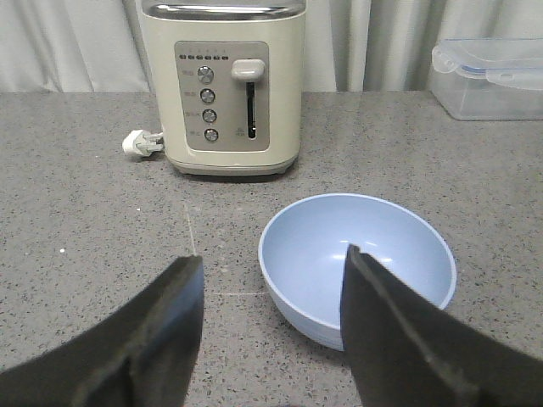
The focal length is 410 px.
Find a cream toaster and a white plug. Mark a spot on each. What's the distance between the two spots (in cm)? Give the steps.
Cream toaster: at (226, 58), depth ≈ 36.8 cm
White plug: at (140, 143), depth ≈ 47.9 cm
Difference across the image ≈ 12.8 cm
Depth difference = 47.9 - 36.8 = 11.1 cm
Distance = sqrt(difference across the image^2 + depth difference^2) = sqrt(12.8^2 + 11.1^2) = 16.9 cm
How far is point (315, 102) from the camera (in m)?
0.632
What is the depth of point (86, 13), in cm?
59.0
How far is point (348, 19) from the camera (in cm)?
61.2
